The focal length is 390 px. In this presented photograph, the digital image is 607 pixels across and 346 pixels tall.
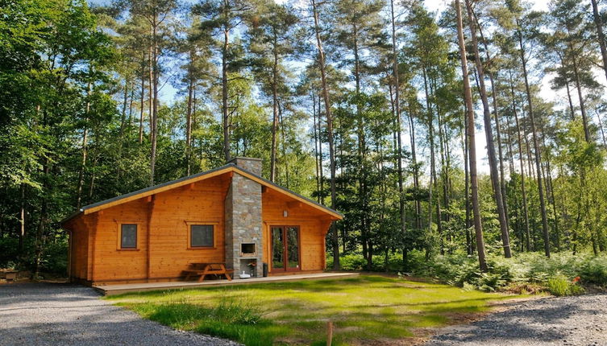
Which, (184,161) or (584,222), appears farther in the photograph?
(184,161)

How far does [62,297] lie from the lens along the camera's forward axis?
30.6 ft

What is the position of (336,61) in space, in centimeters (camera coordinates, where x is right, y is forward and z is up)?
(168, 2002, 567)

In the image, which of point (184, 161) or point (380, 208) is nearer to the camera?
point (380, 208)

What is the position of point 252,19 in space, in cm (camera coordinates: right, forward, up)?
(-236, 1833, 714)

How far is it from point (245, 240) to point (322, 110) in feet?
61.1

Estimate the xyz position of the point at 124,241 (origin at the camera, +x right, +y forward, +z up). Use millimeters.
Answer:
(-5504, 12117, -2120)

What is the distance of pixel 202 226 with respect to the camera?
1327 centimetres

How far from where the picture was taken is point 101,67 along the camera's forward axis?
60.0ft

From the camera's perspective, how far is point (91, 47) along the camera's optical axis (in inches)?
647

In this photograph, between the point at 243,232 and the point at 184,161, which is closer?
the point at 243,232

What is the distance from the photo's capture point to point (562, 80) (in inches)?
850

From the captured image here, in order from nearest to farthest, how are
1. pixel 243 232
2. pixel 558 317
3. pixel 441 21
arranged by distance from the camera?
pixel 558 317 < pixel 243 232 < pixel 441 21

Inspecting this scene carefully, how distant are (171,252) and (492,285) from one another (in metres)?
9.91

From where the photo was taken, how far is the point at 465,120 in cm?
2020

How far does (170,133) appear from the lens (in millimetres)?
29703

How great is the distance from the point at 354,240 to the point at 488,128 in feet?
24.6

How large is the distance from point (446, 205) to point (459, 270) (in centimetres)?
920

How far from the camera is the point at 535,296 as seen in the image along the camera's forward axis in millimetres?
10414

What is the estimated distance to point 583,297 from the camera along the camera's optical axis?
9953mm

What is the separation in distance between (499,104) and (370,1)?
37.8 ft

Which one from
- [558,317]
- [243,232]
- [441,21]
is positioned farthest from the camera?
[441,21]

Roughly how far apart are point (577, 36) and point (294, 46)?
44.0ft
